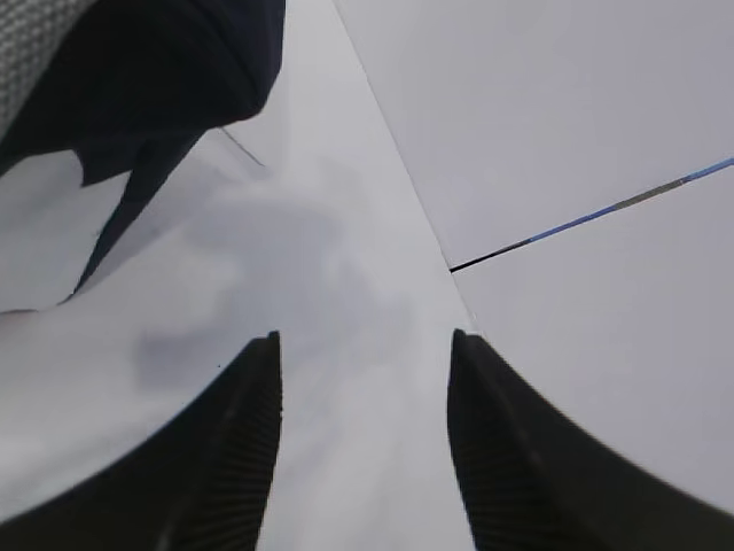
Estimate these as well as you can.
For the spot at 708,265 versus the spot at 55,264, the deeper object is the spot at 708,265.
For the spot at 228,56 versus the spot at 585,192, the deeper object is the spot at 585,192.
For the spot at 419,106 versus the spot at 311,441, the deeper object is the spot at 419,106.
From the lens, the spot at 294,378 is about 34.6 cm away.
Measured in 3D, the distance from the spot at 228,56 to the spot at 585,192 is 32.7 cm.
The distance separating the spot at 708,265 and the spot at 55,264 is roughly 36.0 cm.
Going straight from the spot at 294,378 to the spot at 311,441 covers 3.9 cm.
